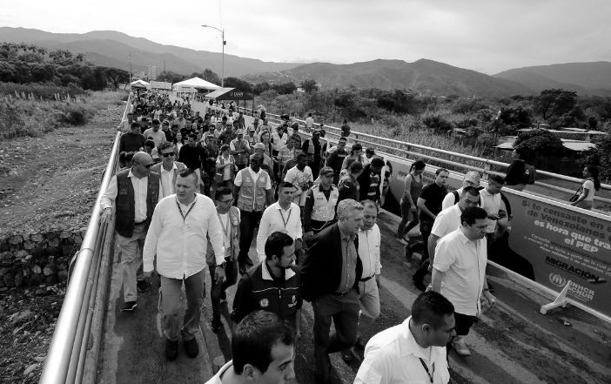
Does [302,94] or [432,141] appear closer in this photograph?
[432,141]

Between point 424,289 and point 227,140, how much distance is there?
23.1 feet

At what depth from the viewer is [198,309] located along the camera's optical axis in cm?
361

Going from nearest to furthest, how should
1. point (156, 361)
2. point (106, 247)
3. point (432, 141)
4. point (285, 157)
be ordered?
point (156, 361)
point (106, 247)
point (285, 157)
point (432, 141)

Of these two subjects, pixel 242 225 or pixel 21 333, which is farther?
pixel 21 333

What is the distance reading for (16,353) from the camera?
572 cm

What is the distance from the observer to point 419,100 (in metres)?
58.1

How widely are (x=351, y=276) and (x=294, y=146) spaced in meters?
5.99

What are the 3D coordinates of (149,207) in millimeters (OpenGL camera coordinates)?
(-1923, -192, -4331)

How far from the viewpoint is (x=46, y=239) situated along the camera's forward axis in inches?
308

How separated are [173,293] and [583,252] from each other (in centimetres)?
543

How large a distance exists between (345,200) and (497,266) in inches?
170

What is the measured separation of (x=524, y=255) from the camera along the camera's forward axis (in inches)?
232

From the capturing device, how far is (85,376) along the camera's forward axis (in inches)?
107

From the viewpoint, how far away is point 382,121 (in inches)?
1322

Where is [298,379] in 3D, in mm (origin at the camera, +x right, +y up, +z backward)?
(-68, -1878, -3554)

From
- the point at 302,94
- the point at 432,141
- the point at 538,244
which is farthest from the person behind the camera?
the point at 302,94

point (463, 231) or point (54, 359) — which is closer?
point (54, 359)

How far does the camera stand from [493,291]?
18.7ft

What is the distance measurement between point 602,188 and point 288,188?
6.52 meters

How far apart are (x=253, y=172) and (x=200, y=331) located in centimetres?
242

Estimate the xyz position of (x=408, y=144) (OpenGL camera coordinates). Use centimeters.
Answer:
(281, 131, -981)

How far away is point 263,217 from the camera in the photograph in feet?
14.0
